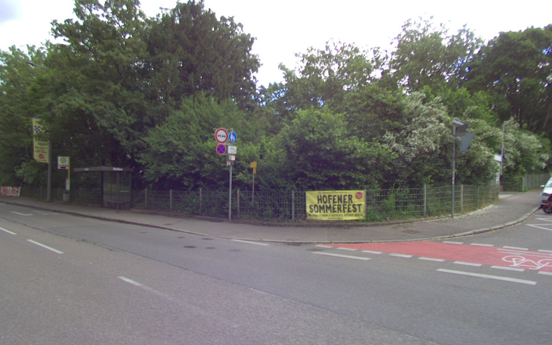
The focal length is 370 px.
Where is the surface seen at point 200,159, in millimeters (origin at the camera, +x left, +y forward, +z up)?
(3579, 17121, 584)

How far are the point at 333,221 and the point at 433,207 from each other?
158 inches

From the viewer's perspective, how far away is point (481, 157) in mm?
15443

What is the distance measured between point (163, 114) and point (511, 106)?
3528cm

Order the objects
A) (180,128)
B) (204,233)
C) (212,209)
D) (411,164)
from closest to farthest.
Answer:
1. (204,233)
2. (411,164)
3. (212,209)
4. (180,128)

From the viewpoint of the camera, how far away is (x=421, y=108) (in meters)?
14.9

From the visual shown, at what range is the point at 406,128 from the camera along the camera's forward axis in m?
14.3

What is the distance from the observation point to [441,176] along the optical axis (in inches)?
612

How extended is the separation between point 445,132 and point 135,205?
15982mm

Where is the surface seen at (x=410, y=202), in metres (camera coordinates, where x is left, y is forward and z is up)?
(-4.99, 13.99, -1.10)

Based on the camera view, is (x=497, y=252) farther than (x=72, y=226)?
No

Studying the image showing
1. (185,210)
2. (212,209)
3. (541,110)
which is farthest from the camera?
(541,110)

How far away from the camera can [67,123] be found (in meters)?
25.3

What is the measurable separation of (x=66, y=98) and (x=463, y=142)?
66.2 feet

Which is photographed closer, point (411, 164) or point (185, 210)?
point (411, 164)

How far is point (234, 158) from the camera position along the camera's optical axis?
14.6 meters

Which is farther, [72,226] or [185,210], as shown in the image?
[185,210]

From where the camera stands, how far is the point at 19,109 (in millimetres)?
33639

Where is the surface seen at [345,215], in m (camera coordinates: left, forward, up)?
(-2.37, 12.81, -1.43)

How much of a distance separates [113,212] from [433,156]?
16185 mm

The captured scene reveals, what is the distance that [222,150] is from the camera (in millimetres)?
14205

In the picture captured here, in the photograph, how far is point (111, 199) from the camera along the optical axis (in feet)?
74.8

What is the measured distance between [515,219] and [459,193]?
2152 mm
